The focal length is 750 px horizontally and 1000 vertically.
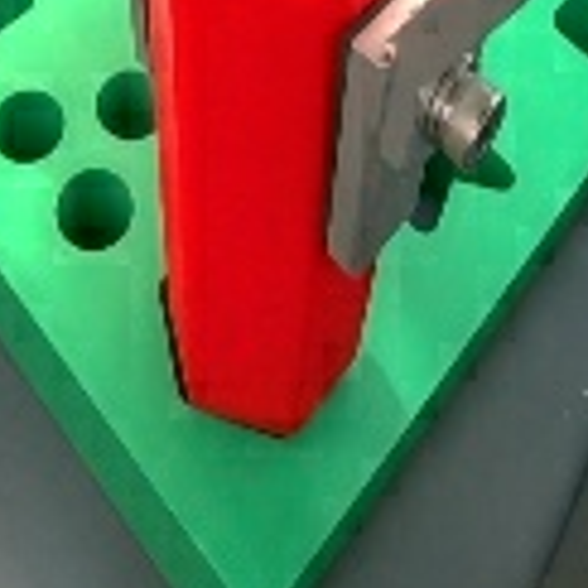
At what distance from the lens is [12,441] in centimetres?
23.2

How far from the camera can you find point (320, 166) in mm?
134

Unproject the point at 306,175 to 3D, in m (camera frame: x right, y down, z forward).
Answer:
(0.002, -0.016, 0.136)

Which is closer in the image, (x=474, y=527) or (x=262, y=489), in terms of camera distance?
(x=262, y=489)

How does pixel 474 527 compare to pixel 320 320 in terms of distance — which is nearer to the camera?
pixel 320 320

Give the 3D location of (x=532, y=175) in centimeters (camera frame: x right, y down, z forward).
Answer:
(7.3, -2.8, 23.8)

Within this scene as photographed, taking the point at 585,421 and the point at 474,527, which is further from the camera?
the point at 585,421

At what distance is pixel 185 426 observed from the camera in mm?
188

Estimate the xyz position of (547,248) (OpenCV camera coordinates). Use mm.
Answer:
(84, -12, 257)

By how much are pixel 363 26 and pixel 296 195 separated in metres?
0.030

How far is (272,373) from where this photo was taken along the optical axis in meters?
0.172

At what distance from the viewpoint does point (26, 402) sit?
0.779 ft

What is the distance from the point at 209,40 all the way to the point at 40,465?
0.145 metres

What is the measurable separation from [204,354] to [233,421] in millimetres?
20

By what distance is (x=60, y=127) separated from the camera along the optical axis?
230mm

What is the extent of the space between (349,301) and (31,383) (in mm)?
118

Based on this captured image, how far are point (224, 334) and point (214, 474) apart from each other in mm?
31

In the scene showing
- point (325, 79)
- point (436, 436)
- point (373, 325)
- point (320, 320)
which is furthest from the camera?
point (436, 436)

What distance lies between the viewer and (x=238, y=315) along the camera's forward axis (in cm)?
16.3

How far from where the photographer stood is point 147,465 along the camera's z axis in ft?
0.600

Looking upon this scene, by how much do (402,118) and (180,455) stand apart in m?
0.095

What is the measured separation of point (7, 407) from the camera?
23.6 cm

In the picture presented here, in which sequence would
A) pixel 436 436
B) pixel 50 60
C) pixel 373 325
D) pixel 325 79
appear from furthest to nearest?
pixel 436 436, pixel 50 60, pixel 373 325, pixel 325 79
